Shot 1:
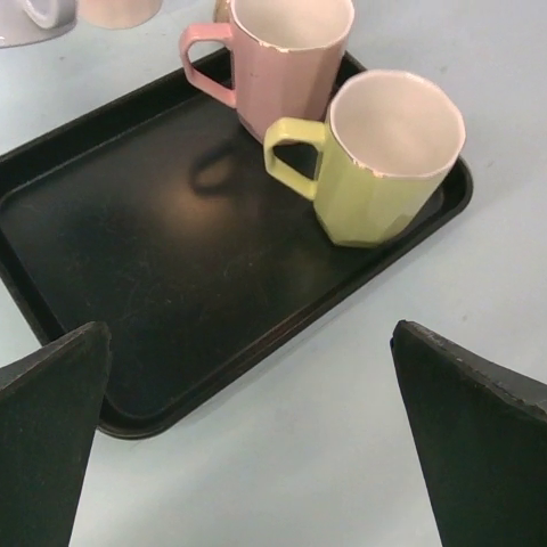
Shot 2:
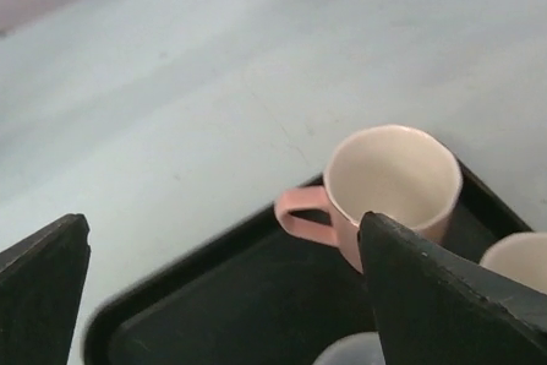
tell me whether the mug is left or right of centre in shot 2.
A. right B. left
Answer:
A. right
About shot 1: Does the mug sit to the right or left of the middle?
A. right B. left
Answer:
A. right
